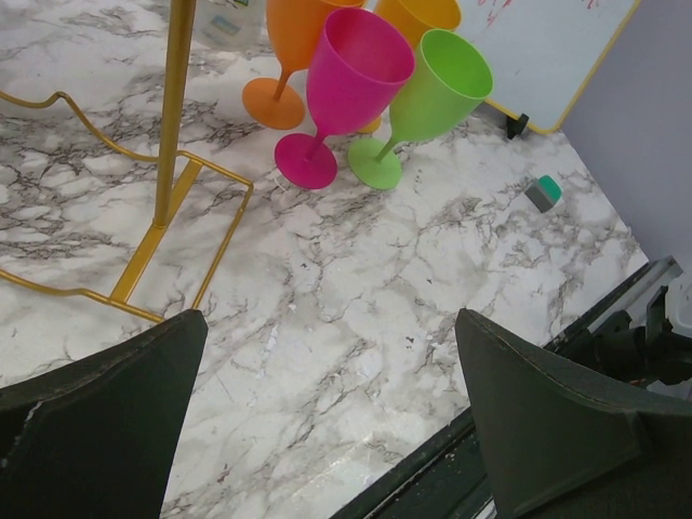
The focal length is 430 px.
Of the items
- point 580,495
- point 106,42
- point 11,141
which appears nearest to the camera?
point 580,495

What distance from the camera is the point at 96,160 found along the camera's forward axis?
38.5 centimetres

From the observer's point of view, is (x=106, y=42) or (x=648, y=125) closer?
(x=106, y=42)

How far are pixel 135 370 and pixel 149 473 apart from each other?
2.9 centimetres

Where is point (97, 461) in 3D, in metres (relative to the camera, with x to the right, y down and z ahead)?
(-0.051, 0.040, 0.085)

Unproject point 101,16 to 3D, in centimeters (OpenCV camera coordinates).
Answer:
(-26.4, -26.3, 44.4)

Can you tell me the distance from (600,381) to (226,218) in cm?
38.2

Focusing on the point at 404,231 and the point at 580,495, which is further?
the point at 404,231

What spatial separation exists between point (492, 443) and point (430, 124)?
0.36 m

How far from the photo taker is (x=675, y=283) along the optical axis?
1.466 ft

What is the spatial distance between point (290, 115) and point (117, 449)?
0.46 meters

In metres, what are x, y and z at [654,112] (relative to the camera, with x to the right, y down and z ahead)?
(0.497, -0.247, 0.682)

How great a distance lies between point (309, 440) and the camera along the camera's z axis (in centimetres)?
37.1

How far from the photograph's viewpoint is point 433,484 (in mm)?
403

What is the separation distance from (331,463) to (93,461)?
32.0 cm

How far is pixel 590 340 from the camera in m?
0.57

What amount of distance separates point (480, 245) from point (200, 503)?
0.42 m

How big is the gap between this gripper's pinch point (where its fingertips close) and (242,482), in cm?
25.6

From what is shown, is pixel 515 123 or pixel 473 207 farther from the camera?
pixel 515 123

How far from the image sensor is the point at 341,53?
0.39 metres

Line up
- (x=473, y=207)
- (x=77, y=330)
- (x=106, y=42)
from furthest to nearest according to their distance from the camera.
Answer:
(x=473, y=207), (x=106, y=42), (x=77, y=330)

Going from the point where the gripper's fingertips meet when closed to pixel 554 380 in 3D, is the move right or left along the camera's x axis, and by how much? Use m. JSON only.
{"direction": "right", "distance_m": 0.047}

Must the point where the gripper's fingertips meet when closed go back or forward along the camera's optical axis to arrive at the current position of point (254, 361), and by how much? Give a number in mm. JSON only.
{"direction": "forward", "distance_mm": 227}

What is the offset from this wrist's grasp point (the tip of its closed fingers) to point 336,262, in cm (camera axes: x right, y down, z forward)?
(-0.7, -2.2, 30.3)

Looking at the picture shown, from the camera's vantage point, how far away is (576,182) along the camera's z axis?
716mm

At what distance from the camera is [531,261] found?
0.59 m

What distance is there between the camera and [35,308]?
32.1 centimetres
